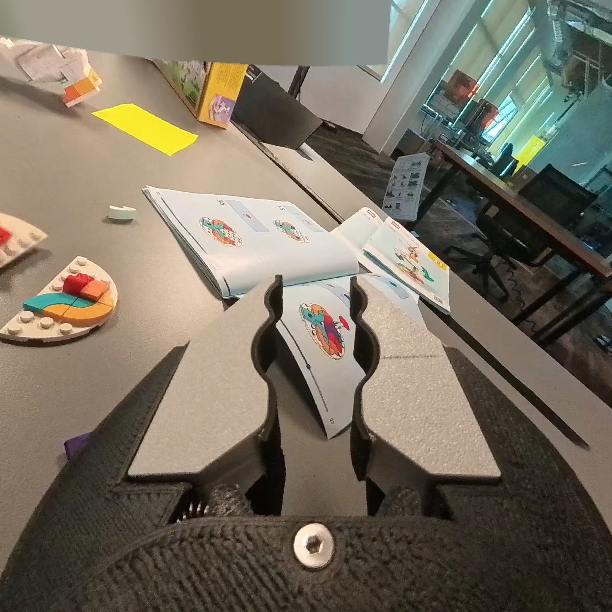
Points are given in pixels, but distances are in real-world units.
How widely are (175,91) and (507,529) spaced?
59.9 centimetres

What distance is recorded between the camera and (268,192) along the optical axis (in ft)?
1.32

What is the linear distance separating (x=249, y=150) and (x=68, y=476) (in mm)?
478

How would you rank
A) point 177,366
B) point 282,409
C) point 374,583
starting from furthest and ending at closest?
point 282,409 → point 177,366 → point 374,583

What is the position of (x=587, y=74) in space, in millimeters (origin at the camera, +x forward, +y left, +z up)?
(4730, -3996, 3291)

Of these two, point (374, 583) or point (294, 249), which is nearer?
point (374, 583)

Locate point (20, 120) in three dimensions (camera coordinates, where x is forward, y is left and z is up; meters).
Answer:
(0.272, 0.219, 0.143)

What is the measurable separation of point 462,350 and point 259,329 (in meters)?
0.31

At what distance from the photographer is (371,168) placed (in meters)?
4.10

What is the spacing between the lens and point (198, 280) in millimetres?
238

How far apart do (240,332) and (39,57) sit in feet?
1.15

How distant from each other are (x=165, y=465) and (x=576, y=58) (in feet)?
23.20

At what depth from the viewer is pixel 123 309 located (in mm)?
192

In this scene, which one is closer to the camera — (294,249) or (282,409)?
(282,409)

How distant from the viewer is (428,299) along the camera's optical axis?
0.40 m

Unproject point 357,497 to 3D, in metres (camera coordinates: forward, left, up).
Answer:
(0.176, -0.027, -0.100)

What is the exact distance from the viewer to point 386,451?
0.07m

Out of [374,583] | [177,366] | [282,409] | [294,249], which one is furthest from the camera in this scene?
[294,249]

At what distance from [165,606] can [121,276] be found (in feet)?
0.64

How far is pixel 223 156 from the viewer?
0.41 m

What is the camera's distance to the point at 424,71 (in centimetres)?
456.8

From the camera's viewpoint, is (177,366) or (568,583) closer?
(568,583)

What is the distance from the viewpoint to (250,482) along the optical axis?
7.6 cm
